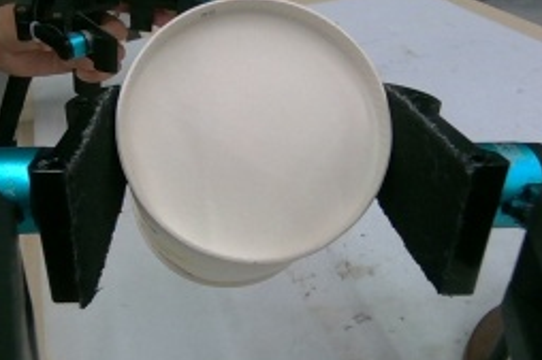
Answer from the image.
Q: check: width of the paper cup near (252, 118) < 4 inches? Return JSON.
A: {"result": true}
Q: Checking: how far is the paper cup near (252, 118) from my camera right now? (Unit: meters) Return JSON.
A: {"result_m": 0.096}
